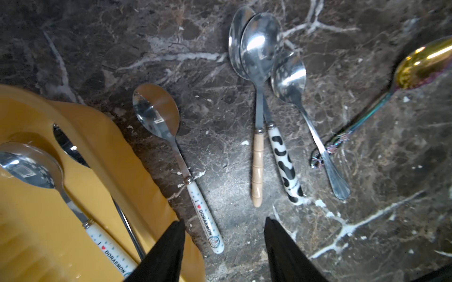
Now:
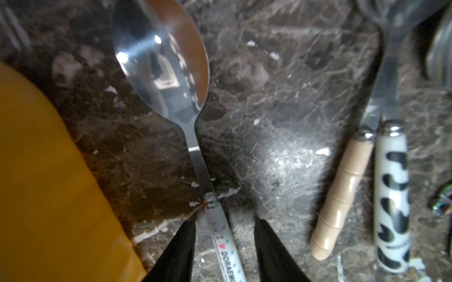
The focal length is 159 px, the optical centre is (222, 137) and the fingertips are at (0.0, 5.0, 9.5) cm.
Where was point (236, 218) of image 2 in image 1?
[206, 191]
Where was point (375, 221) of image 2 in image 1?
[281, 177]
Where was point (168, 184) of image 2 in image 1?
[164, 175]
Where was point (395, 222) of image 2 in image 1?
[287, 173]
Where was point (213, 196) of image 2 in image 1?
[191, 178]
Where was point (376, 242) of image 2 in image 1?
[285, 189]
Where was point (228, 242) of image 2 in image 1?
[202, 203]
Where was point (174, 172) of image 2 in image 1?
[166, 167]
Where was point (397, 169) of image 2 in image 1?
[278, 144]
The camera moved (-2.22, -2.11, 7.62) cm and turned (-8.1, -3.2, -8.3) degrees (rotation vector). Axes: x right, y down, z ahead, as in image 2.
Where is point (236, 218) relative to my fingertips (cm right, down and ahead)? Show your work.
Match in image 1: (206, 191)
Lens distortion: small
Corrected for the turn = (206, 191) rotated by (8.1, 3.2, 8.3) degrees = (210, 165)
Shift in y = 165 − 218 = -53 px
Pixels from centre = 165 − 137 = 28 px
Depth = (focal length × move down − pixels from centre × move ahead) ÷ shift = (159 × (-2.11) − 28 × 7.62) ÷ (-53) = (-335.49 − 213.36) ÷ (-53) = -548.85 ÷ (-53) = 10.4 cm
Right of the camera ≈ 0.9 cm
Down from the camera ≈ 5.0 cm
Offset = (right, down, depth) − fingertips = (0.9, 5.0, 10.4) − (0.0, 5.0, 9.5) = (0.9, 0.0, 0.9) cm
Would closing now pinch that exact spot? maybe
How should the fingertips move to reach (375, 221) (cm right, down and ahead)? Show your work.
Match in image 1: (281, 177)
Lens distortion: small
Corrected for the turn = (281, 177) rotated by (8.1, 3.2, 8.3) degrees = (285, 163)
Shift in x = 285 − 375 = -90 px
Pixels from centre = 285 − 222 = 63 px
Depth = (focal length × move right − pixels from centre × move ahead) ÷ shift = (159 × (-2.22) − 63 × 7.62) ÷ (-90) = (-352.98 − 480.06) ÷ (-90) = -833.04 ÷ (-90) = 9.3 cm
Right of the camera ≈ 9.0 cm
Down from the camera ≈ 4.6 cm
Offset = (right, down, depth) − fingertips = (9.0, 4.6, 9.3) − (0.0, 5.0, 9.5) = (9.0, -0.4, -0.2) cm
Would closing now pinch that exact spot? no
